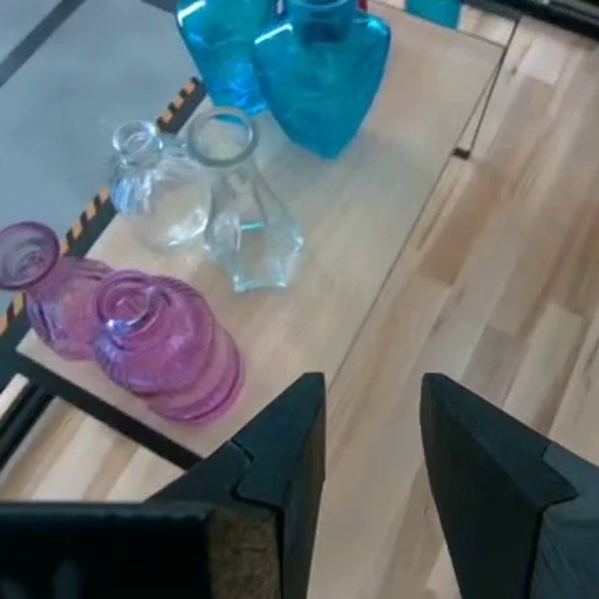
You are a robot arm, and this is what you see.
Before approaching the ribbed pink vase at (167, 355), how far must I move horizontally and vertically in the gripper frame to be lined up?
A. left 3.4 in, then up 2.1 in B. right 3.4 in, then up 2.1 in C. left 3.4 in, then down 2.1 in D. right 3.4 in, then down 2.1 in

C

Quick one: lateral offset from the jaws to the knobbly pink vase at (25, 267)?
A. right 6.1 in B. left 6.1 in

B

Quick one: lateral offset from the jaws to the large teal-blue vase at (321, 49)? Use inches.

Left 0.7 in.

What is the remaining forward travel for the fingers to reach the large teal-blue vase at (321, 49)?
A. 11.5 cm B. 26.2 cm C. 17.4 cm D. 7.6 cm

B

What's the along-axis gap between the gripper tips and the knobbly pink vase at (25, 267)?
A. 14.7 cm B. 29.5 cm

A

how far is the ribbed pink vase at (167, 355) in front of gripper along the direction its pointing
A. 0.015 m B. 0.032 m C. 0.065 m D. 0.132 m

D

